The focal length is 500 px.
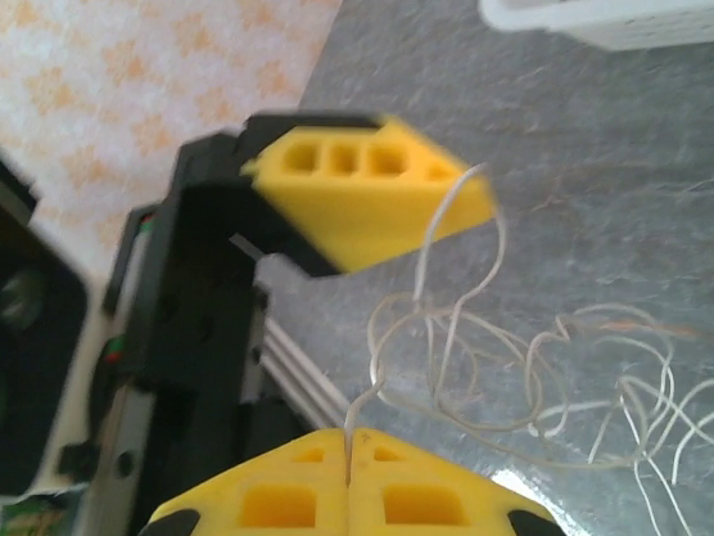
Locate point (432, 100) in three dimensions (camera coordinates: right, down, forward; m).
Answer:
(0.075, -0.167, 0.501)

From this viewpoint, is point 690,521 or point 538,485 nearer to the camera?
point 690,521

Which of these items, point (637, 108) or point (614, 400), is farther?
point (637, 108)

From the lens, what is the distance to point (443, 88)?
19.38 inches

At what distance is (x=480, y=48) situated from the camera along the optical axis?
0.467 meters

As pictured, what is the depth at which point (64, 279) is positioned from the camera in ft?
0.328

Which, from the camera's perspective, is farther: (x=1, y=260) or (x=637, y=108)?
(x=637, y=108)

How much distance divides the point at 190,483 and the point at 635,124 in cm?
35.1

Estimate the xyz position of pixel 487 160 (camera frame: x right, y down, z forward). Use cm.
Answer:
(11.1, -9.2, 42.9)

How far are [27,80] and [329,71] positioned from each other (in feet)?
1.187

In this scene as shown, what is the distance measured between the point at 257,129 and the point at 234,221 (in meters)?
0.029

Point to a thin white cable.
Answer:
[514, 372]

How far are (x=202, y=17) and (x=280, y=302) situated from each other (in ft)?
1.268

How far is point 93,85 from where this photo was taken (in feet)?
1.993

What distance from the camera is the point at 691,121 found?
1.031ft

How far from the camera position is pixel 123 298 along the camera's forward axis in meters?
0.130

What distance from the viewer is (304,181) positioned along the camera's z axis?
0.133 metres

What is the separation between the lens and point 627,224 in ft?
1.079
